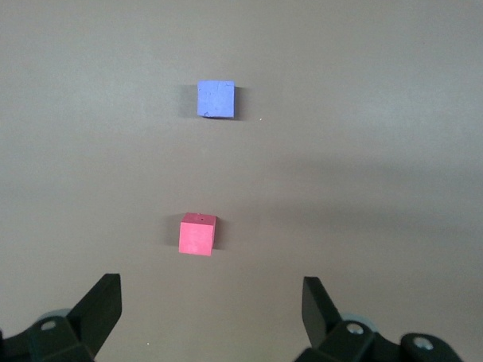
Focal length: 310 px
Input: distance left right from fingers to the block located at (196, 226)? No need to be exact.
Output: left: 54 mm
Input: How deep is the block located at (196, 226) relative to the fingertips, in the gripper's pointing direction? No need to be exact.
Output: 388 mm
